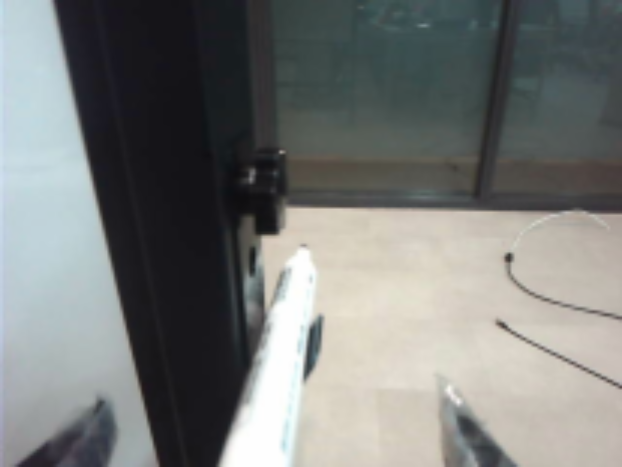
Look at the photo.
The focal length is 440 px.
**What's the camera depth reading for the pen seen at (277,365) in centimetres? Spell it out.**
Twelve centimetres.

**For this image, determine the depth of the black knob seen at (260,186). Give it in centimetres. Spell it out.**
Eleven centimetres.

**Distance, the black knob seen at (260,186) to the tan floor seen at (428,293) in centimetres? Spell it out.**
One hundred fifty-eight centimetres.

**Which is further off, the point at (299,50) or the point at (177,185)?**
The point at (299,50).

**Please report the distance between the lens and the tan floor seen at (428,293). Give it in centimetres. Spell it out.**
One hundred sixty-one centimetres.

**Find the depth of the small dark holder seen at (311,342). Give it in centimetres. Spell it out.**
Fourteen centimetres.

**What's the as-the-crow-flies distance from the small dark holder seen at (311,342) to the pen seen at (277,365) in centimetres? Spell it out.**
Two centimetres.

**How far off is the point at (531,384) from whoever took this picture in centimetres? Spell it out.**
One hundred twenty-two centimetres.

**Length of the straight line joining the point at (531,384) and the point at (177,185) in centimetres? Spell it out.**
One hundred thirty-five centimetres.

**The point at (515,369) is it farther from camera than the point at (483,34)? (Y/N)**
N.

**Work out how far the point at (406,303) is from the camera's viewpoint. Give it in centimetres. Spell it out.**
One hundred fifty-six centimetres.

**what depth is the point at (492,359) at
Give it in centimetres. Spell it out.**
One hundred thirty centimetres.

